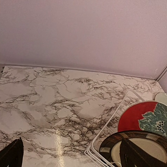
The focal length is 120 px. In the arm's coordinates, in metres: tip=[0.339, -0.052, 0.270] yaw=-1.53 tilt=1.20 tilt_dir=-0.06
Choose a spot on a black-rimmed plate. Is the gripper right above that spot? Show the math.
Black-rimmed plate: at (146, 146)
Where the gripper would land: (48, 165)
Offset right in the picture ≈ 0.202 m
Offset up in the picture ≈ 0.014 m
Picture right, in the arm's axes = (cos(yaw), sin(yaw)) = (cos(-1.53), sin(-1.53)) = (0.041, -0.999)
Picture up, in the arm's axes = (-sin(yaw), cos(yaw)) = (0.999, 0.041)
Move = offset right × picture right + offset up × picture up = 0.202 × (0.041, -0.999) + 0.014 × (0.999, 0.041) = (0.022, -0.201) m
New position = tip + move = (0.339, -0.052) + (0.022, -0.201) = (0.361, -0.253) m
Length of the move = √(0.022² + (-0.201)²) = 0.202 m
Lined up (within 0.02 m)? 0.202 ≥ 0.02, so no
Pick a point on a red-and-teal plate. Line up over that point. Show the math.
Red-and-teal plate: at (137, 116)
Where the gripper would land: (48, 165)
Offset right in the picture ≈ 0.260 m
Offset up in the picture ≈ 0.125 m
Picture right, in the arm's axes = (cos(yaw), sin(yaw)) = (cos(-1.53), sin(-1.53)) = (0.041, -0.999)
Picture up, in the arm's axes = (-sin(yaw), cos(yaw)) = (0.999, 0.041)
Move = offset right × picture right + offset up × picture up = 0.260 × (0.041, -0.999) + 0.125 × (0.999, 0.041) = (0.136, -0.255) m
New position = tip + move = (0.339, -0.052) + (0.136, -0.255) = (0.475, -0.307) m
Length of the move = √(0.136² + (-0.255)²) = 0.289 m
Lined up to begin with (within 0.02 m)? 0.289 ≥ 0.02, so no
